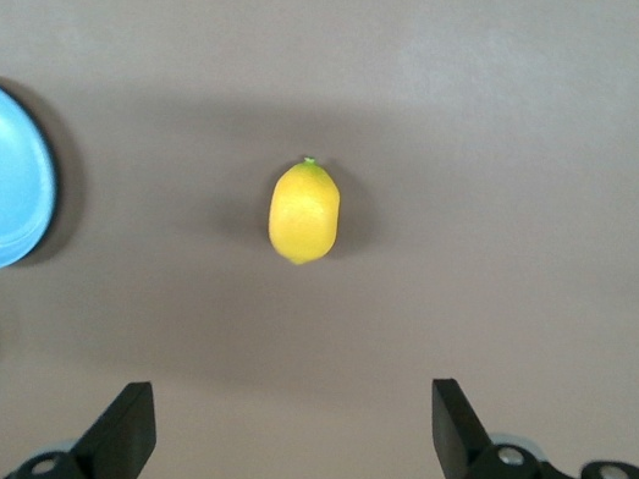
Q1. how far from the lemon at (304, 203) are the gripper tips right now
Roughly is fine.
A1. Around 23 cm

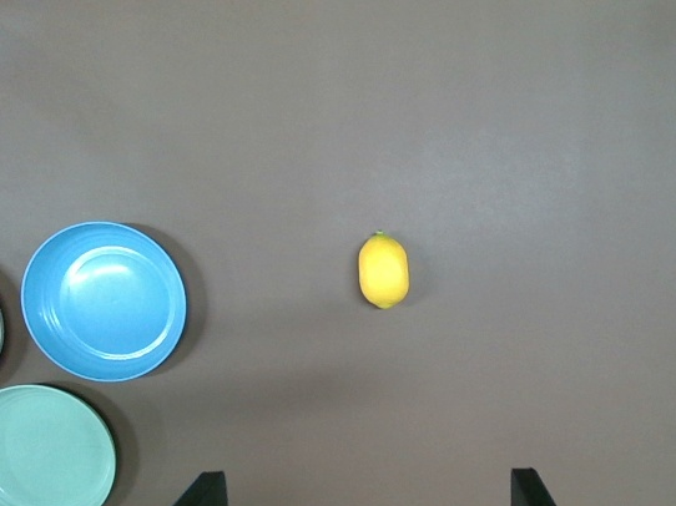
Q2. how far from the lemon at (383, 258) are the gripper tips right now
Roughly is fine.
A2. Around 41 cm

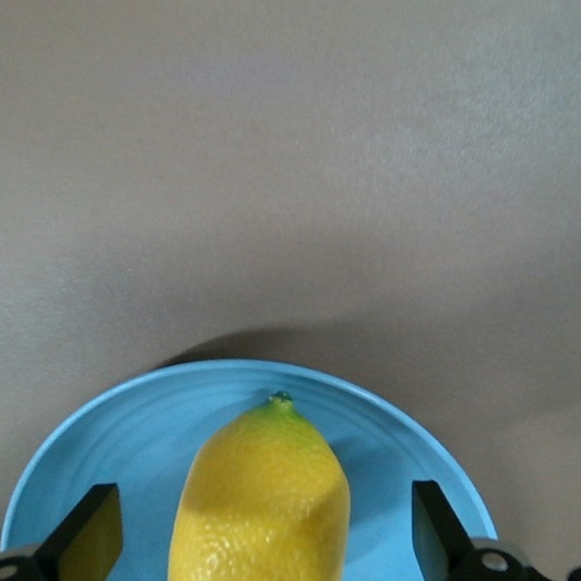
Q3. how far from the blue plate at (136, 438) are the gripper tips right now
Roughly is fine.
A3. Around 7 cm

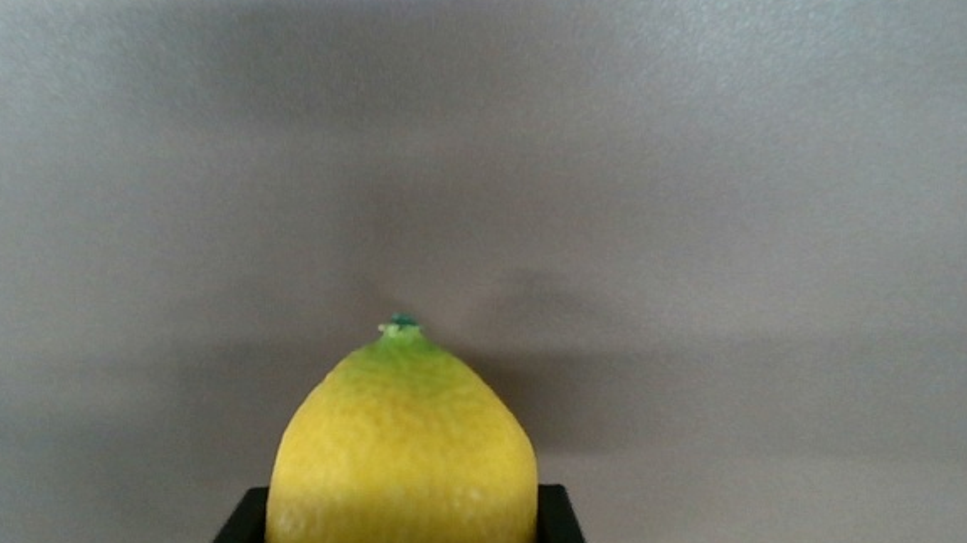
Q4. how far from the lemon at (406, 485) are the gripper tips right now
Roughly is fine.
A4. Around 4 cm

